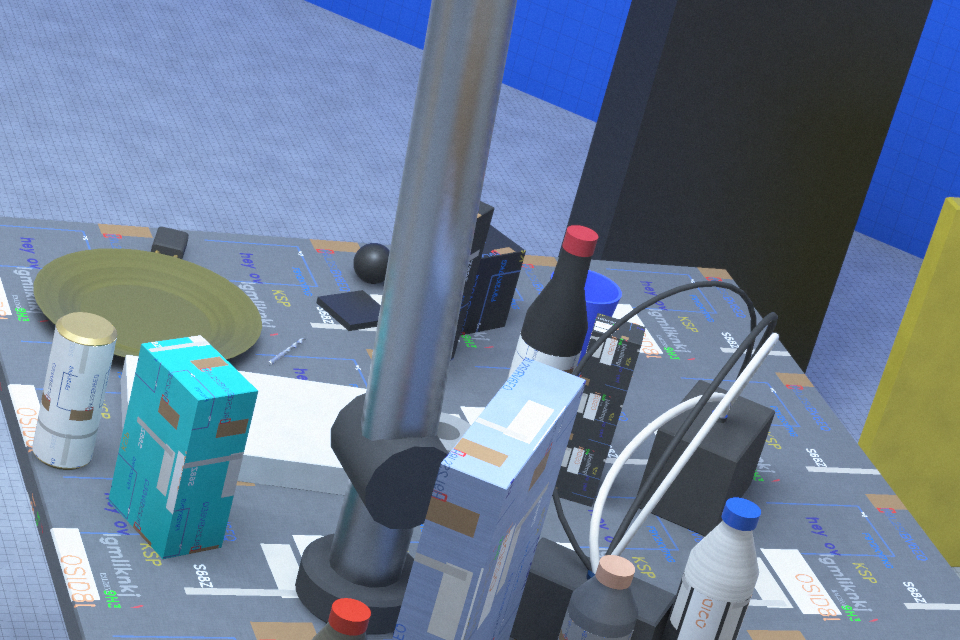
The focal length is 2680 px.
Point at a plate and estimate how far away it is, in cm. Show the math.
Position in the image: (149, 299)
Edges: (36, 300), (255, 305)
Apparent size = √((255 − 36)² + (305 − 300)²) = 219 px
Physical size ≈ 22.2 cm
Distance from the camera = focal length × physical size / apparent size = 2680 × 22.2 / 219 = 271.7 cm
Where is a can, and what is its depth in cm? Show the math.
Position in the image: (74, 390)
Edges: (58, 468), (89, 313)
Apparent size = √((89 − 58)² + (468 − 313)²) = 158 px
Physical size ≈ 14.1 cm
Distance from the camera = focal length × physical size / apparent size = 2680 × 14.1 / 158 = 239.2 cm
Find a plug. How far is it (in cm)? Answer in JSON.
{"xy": [170, 242], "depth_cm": 273.3}
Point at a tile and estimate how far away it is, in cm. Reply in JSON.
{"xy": [351, 309], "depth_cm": 272.6}
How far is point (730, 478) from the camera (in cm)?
248.1
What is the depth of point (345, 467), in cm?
221.0
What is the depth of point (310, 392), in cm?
251.3
